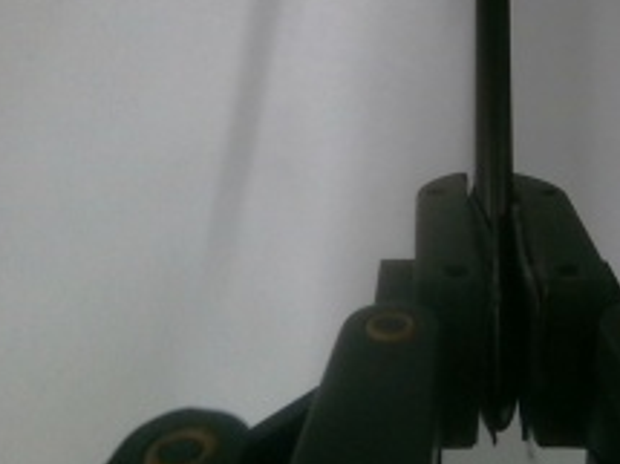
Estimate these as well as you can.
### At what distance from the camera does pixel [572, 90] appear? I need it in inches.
Roughly 6.7 in.

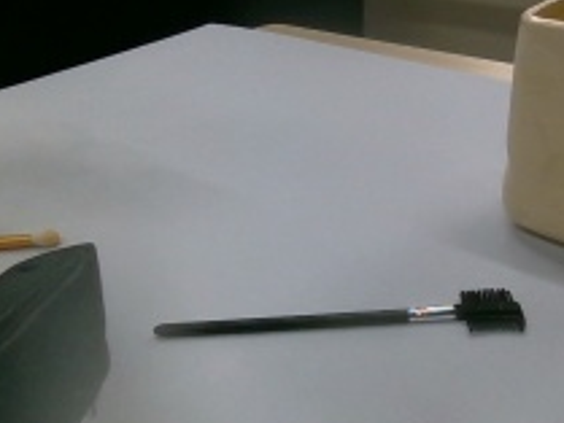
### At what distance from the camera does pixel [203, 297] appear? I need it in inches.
Roughly 11.3 in.

